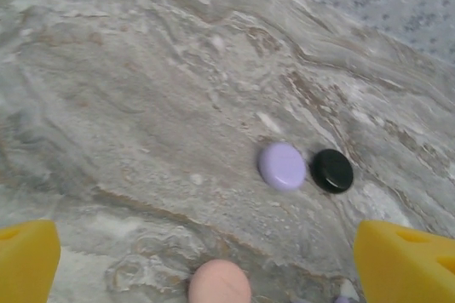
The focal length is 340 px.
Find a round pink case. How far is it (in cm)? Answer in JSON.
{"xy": [219, 289], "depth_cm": 24.6}
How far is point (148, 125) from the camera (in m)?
0.31
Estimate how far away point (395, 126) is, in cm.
46.2
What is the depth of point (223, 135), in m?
0.34
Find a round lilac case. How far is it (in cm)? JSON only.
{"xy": [282, 166], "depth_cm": 32.5}
